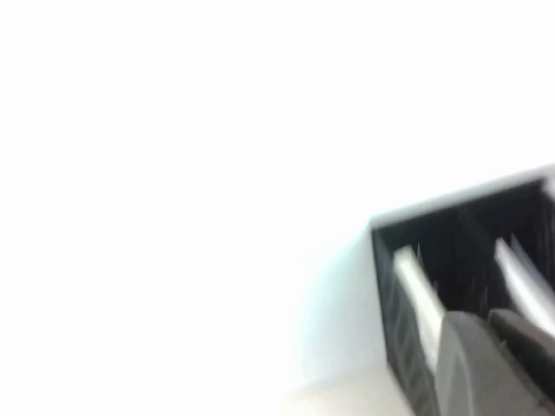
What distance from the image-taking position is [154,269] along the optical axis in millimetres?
490

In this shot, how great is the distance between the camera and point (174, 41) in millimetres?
386

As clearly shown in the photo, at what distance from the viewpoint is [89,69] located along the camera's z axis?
382 millimetres

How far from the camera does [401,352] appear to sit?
0.595 metres

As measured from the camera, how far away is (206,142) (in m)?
0.434

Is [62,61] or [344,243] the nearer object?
[62,61]

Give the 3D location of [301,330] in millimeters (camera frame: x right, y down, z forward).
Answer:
(31, 134, 606)

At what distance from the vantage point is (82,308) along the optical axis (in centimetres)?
50.0

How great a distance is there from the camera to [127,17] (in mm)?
370

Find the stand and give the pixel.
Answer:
[395, 287]

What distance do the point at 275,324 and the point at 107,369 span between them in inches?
7.40

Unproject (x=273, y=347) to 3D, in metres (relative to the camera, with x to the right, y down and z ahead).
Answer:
(-0.001, 0.157, 0.617)

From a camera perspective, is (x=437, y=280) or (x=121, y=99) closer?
(x=121, y=99)

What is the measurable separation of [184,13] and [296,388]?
488mm

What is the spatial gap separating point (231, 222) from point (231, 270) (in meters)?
0.061

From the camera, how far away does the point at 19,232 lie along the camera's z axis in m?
0.433

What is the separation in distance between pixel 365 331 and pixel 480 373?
56.9 cm

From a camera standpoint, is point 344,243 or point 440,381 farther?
point 344,243
